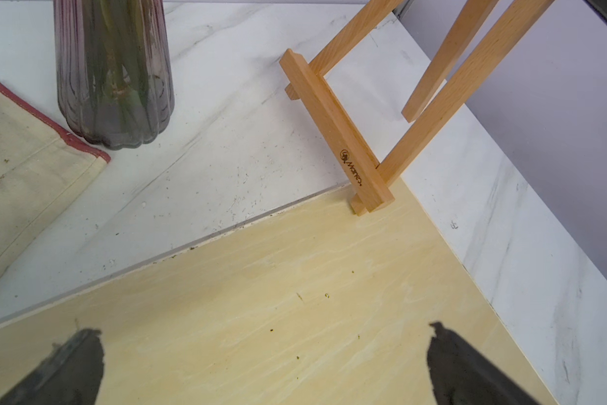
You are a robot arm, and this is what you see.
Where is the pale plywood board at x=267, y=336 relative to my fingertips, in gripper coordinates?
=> left 0.4 cm, down 15.9 cm, forward 12.3 cm
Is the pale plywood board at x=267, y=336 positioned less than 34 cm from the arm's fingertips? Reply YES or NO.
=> YES
